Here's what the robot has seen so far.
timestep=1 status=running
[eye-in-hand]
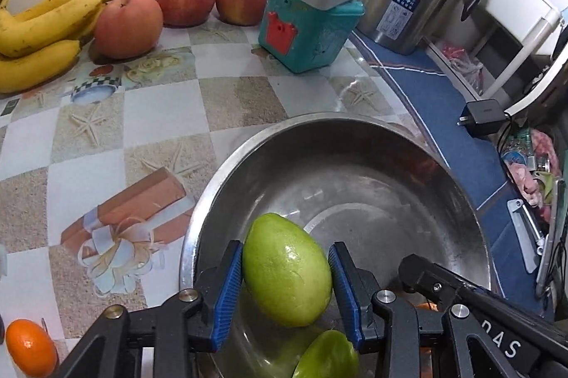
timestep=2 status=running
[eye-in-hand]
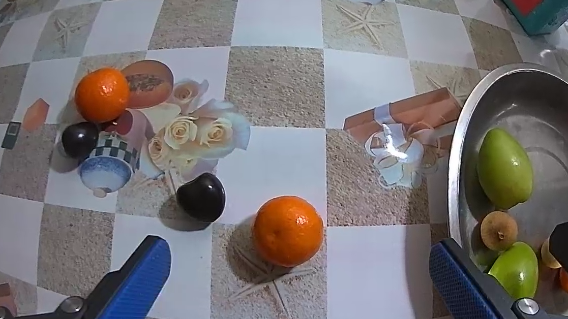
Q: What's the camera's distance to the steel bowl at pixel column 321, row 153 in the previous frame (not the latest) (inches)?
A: 7.5 in.
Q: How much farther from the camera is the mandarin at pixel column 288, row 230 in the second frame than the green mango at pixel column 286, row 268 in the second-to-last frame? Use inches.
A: 2.0 in.
